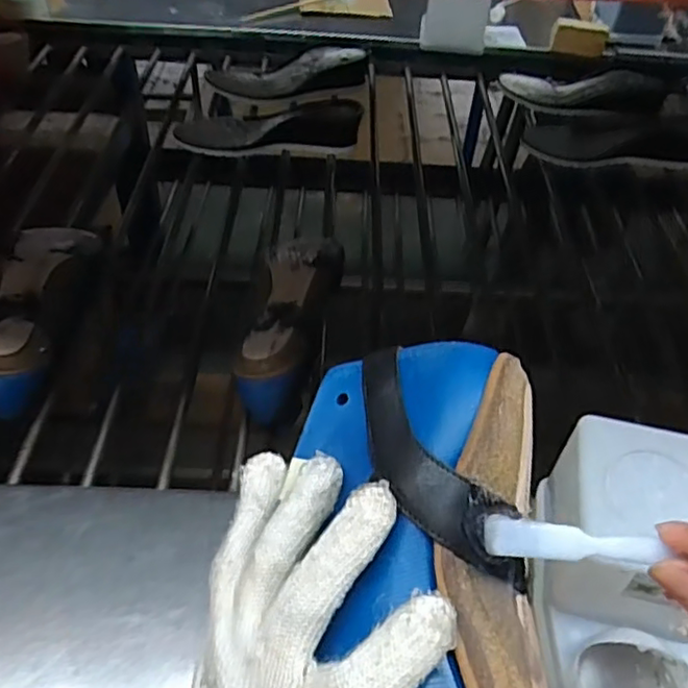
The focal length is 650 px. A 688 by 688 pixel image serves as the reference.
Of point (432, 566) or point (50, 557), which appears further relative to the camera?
point (50, 557)

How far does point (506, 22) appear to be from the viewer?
1246mm

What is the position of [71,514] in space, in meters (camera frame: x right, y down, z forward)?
(-0.207, 0.130, 0.492)

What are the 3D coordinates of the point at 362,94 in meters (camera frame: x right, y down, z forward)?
(0.031, -0.426, 1.106)

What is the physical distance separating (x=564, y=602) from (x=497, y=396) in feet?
0.78

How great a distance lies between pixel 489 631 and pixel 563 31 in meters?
1.19

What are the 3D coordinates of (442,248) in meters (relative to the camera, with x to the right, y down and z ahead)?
(0.206, -0.200, 1.358)

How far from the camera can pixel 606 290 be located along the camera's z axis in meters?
1.02

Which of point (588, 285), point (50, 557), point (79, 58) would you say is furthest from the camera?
point (79, 58)

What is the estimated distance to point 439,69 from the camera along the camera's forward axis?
47.49 inches

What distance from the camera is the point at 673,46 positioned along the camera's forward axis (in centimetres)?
124.7

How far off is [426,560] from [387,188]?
119.7 centimetres

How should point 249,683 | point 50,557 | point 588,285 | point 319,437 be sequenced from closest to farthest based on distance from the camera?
point 249,683
point 319,437
point 50,557
point 588,285

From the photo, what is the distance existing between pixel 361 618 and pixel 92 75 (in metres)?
1.16

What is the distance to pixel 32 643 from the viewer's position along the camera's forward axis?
42.5cm

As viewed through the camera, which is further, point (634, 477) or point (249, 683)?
point (634, 477)

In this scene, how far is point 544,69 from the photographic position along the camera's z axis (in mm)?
1183

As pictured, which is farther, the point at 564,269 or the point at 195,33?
the point at 195,33

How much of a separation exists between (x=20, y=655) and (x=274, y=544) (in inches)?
10.62

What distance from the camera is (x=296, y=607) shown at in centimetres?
23.6

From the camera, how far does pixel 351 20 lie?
120.5 cm

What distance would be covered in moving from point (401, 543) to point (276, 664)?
0.06 metres

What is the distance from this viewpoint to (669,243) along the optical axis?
969 mm
